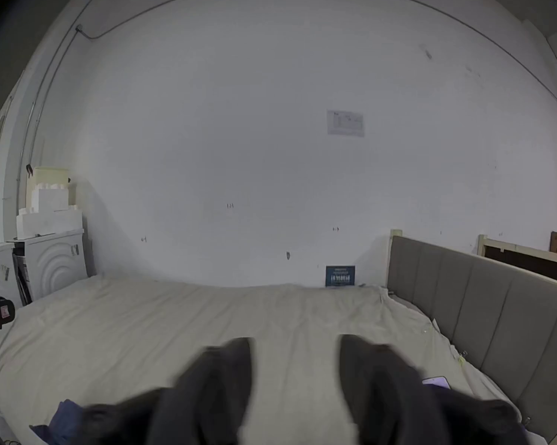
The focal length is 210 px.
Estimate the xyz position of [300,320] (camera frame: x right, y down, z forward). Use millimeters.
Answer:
(79, 372, 750)

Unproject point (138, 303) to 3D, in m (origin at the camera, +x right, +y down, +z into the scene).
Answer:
(-0.684, 0.363, 0.835)

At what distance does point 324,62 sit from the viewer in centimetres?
113.8

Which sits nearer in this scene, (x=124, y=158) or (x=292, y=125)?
(x=292, y=125)

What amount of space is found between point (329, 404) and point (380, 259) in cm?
98.9

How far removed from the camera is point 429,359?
40.3 cm

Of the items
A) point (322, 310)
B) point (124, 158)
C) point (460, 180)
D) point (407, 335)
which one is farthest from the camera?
point (124, 158)

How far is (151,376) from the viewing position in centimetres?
39.8

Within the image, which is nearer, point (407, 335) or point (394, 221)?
point (407, 335)

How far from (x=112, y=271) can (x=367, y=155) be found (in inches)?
77.01

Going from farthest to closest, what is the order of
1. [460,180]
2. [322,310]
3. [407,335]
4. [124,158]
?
[124,158] > [460,180] > [322,310] > [407,335]

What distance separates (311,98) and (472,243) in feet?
4.935

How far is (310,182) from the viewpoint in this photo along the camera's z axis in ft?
3.877

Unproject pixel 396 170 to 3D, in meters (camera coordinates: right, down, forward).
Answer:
(0.709, -0.338, 1.140)

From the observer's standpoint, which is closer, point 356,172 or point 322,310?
point 322,310

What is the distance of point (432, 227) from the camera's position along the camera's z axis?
1.134m

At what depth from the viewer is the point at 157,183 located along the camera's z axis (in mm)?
1242

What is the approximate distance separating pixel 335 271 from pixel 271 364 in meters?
0.786

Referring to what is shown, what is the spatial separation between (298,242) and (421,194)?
2.756ft

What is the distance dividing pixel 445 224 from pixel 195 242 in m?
1.626

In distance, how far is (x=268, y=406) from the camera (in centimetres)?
34.7

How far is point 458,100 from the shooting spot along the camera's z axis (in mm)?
1071

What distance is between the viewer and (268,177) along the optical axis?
119.7 cm
